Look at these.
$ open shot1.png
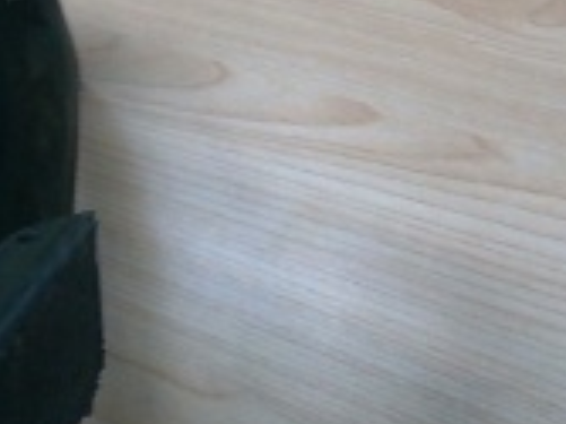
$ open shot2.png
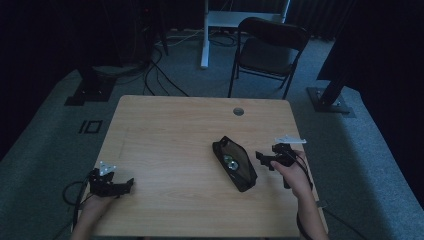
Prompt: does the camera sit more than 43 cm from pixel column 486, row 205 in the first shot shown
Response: nope

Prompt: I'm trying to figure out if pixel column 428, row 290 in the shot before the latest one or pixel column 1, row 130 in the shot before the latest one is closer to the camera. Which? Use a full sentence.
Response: Of pixel column 428, row 290 in the shot before the latest one and pixel column 1, row 130 in the shot before the latest one, nearest the camera position is pixel column 1, row 130 in the shot before the latest one.

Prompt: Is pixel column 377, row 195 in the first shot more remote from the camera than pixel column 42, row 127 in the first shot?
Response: yep

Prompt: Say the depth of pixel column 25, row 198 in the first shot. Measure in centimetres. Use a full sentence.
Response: The distance from the camera to pixel column 25, row 198 in the first shot is 16.4 cm.

